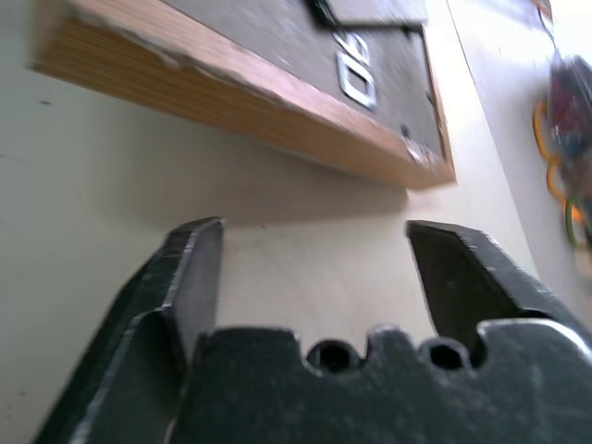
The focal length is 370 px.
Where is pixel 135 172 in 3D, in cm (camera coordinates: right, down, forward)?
(-4.3, -1.4, 10.1)

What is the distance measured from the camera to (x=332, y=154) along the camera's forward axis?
0.360 ft

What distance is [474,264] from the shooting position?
72mm

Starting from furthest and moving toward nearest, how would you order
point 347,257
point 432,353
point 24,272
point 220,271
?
point 347,257
point 220,271
point 24,272
point 432,353

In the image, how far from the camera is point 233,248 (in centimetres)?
11.1

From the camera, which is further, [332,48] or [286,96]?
[332,48]

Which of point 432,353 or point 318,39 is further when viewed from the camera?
point 318,39

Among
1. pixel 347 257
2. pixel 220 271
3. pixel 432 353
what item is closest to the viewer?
pixel 432 353

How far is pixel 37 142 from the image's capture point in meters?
0.090

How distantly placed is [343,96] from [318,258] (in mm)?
55

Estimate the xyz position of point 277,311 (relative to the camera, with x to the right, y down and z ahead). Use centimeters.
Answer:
(-0.4, 2.8, 11.4)

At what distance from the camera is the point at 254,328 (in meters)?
0.060

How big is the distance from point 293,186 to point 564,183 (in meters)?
0.268

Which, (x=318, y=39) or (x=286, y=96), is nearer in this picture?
(x=286, y=96)

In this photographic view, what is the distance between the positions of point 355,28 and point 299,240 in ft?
0.248

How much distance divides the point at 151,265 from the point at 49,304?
0.093ft

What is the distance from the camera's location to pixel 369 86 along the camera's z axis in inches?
4.91

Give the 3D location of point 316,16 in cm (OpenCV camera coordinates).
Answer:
(0.8, -6.2, 10.9)

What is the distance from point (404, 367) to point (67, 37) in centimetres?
7.3

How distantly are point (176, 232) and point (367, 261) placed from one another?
0.268 ft

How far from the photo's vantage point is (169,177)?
107 millimetres

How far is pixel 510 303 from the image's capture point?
0.063 meters

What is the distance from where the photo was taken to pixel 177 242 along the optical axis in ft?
0.269
